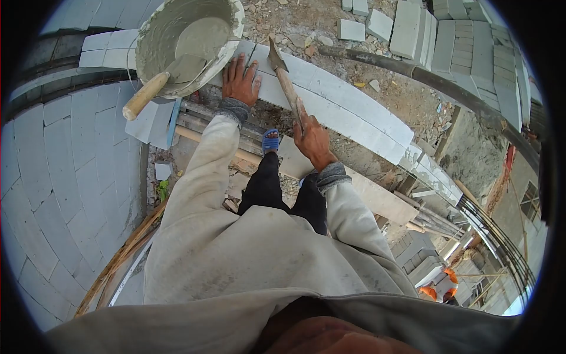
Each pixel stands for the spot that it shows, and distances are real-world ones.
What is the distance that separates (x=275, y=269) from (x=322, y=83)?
464 mm

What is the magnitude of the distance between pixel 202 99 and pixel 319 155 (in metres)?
1.397

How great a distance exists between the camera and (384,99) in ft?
4.076

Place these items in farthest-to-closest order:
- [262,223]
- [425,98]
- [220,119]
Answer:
[425,98] > [220,119] > [262,223]

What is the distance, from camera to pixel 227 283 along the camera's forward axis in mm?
202

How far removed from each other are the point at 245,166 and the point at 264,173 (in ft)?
3.582

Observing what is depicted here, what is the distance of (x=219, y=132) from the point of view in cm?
39.0

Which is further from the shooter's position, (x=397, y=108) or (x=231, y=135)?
(x=397, y=108)

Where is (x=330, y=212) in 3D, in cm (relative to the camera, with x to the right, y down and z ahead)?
(12.7, 7.2, 41.3)

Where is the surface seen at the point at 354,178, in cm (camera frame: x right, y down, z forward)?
(66.5, -3.5, 145.5)

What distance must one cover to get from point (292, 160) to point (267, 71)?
90.1 cm

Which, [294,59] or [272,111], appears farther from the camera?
[272,111]

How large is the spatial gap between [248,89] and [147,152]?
167.0 centimetres

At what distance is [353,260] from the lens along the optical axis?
303 millimetres

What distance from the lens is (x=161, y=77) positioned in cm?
25.0

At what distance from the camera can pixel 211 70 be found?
0.898 feet

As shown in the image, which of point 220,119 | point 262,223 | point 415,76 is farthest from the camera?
point 415,76

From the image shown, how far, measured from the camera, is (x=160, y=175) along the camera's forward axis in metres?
1.657

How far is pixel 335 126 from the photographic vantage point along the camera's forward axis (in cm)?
50.7

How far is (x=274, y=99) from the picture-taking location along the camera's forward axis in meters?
0.459

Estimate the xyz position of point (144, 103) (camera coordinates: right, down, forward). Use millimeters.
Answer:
(-229, -136, 230)

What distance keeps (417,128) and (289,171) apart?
1.422 meters
